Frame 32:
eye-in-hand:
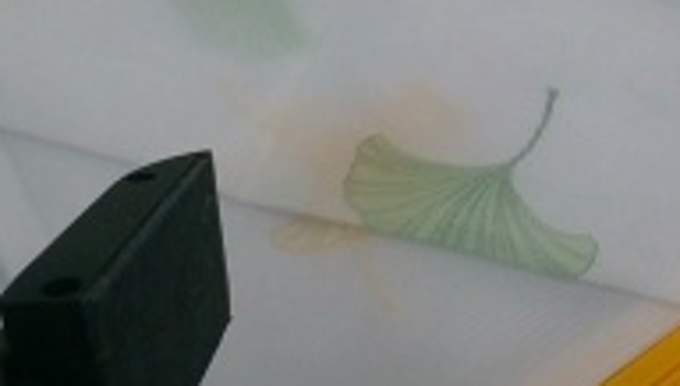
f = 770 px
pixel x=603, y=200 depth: 6.6 inches
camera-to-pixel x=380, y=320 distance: 6.1 inches
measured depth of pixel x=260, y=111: 7.4 inches
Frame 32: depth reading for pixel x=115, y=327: 3.0 inches
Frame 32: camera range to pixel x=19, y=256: 6.8 inches
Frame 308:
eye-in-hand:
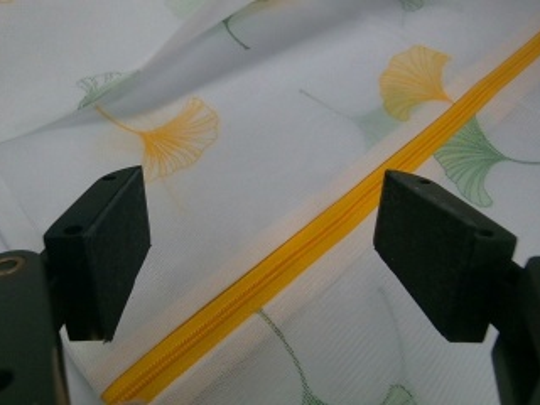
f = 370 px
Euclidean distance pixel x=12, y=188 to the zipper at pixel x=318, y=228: 5.1 inches
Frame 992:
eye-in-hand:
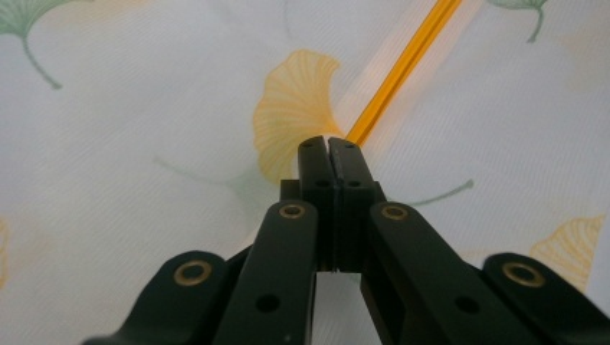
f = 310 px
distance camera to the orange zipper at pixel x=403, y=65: 5.3 inches
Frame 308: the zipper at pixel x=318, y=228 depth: 5.7 inches
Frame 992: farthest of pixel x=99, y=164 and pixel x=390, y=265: Pixel x=99, y=164
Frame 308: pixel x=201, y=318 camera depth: 4.9 inches
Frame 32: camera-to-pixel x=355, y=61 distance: 7.7 inches
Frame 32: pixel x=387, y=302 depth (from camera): 6.2 inches
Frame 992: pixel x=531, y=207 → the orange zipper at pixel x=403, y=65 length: 3.0 inches
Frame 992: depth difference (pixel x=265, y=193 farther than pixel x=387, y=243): 2.1 inches
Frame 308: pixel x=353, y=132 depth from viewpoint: 6.7 inches
